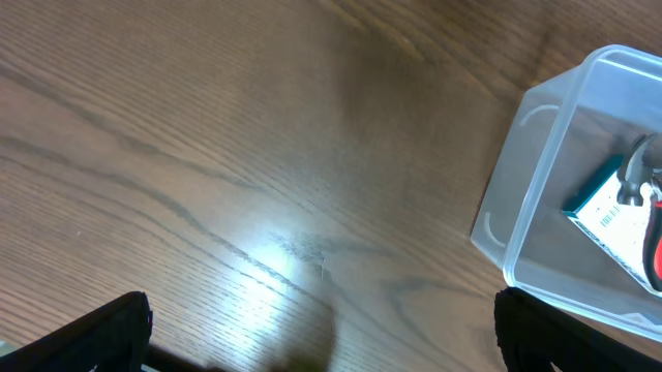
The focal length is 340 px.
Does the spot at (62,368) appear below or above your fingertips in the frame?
Below.

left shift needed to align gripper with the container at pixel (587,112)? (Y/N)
N.

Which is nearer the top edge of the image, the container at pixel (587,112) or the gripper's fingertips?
The container at pixel (587,112).

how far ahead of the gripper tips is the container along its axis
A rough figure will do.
0.25 m.

